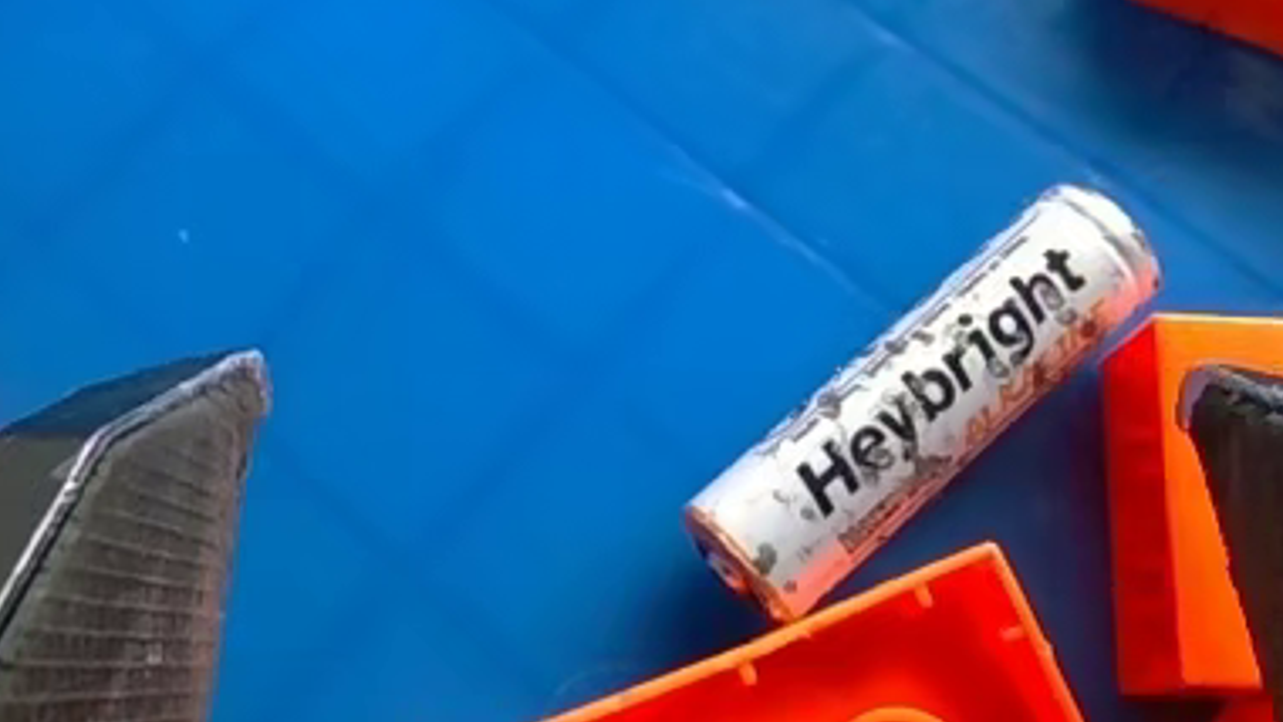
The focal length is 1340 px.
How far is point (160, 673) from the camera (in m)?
0.081
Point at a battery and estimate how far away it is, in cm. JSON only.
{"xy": [795, 517], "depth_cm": 11.7}
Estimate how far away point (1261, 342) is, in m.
0.122
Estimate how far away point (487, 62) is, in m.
0.152
